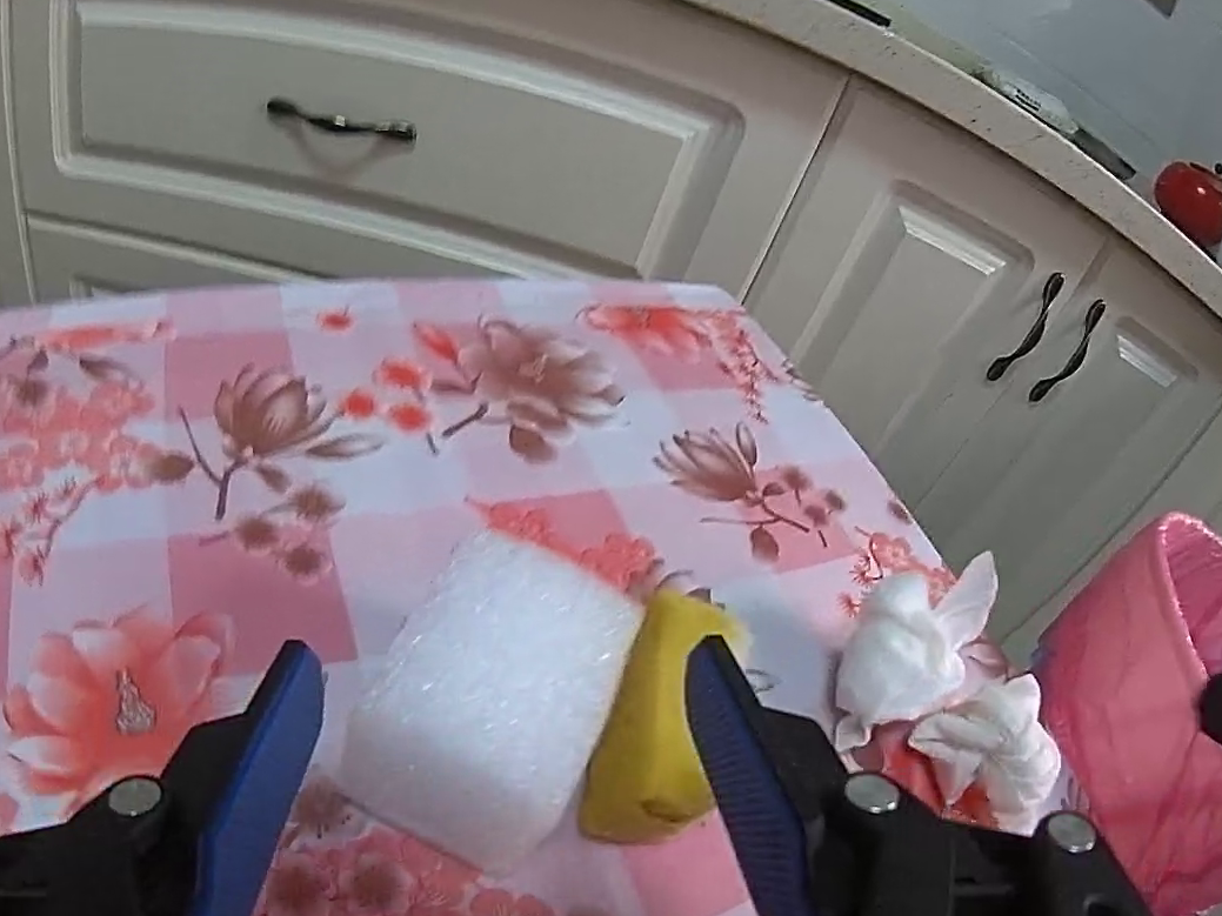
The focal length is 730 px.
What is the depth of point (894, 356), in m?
0.601
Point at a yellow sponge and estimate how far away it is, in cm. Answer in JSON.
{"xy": [643, 790], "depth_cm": 16.6}
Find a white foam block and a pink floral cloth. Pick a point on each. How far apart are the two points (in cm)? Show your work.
White foam block: pixel (474, 731), depth: about 15.2 cm
Pink floral cloth: pixel (75, 552), depth: about 21.6 cm
Offset in the image plane: about 14.3 cm
Depth offset = 21.6 - 15.2 = 6.4 cm
Straight-line distance = sqrt(offset in the image plane^2 + depth offset^2) = sqrt(14.3^2 + 6.4^2) = 15.7 cm
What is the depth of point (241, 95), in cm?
52.5
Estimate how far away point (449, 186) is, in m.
0.566
